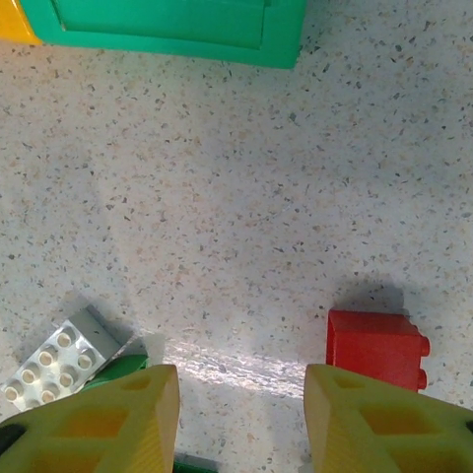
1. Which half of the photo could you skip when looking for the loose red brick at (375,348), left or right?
left
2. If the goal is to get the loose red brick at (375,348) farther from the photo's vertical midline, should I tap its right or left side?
left
